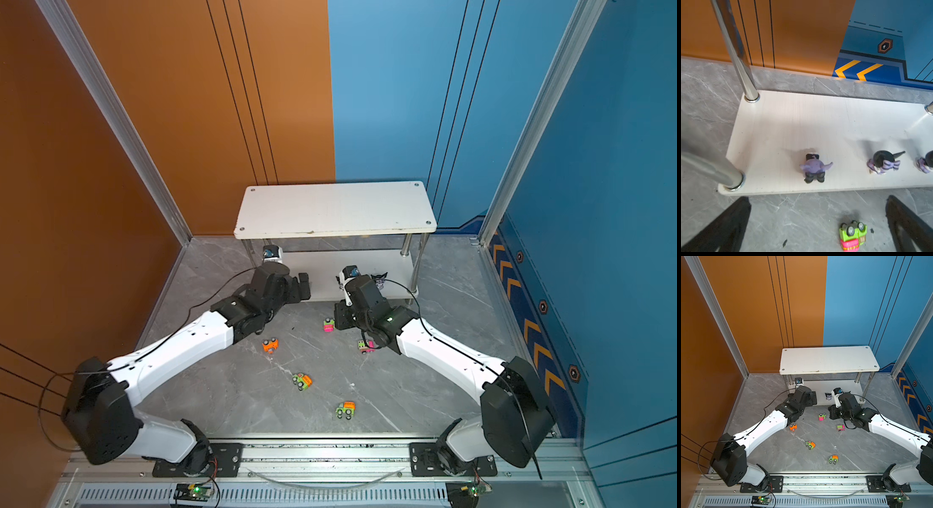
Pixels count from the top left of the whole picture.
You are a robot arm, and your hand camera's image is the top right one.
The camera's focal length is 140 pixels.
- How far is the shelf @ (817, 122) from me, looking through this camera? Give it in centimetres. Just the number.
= 30.1
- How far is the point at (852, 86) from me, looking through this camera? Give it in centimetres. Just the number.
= 46.7
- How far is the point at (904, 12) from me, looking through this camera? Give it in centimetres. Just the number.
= 34.1
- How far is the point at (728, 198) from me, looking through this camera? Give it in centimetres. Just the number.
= 27.5
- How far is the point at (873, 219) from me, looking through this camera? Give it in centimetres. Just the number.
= 28.2
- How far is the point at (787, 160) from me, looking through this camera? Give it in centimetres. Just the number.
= 25.5
